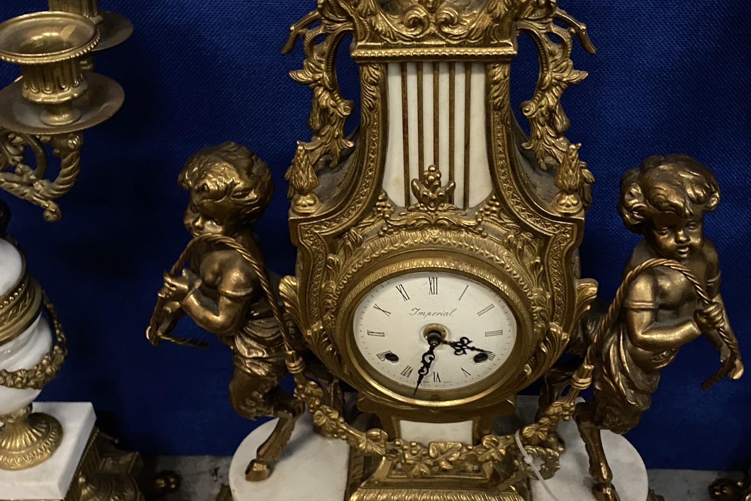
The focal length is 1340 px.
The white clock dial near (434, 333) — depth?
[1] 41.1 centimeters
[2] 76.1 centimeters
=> 2
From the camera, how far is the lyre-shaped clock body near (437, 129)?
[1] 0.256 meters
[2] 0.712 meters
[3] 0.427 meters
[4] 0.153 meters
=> 2
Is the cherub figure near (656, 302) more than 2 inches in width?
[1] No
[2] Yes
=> 2
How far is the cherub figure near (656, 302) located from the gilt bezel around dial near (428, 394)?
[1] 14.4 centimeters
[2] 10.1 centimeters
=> 1
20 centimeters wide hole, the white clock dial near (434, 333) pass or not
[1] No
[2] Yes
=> 2
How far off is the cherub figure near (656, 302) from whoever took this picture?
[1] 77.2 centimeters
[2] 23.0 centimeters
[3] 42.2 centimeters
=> 1
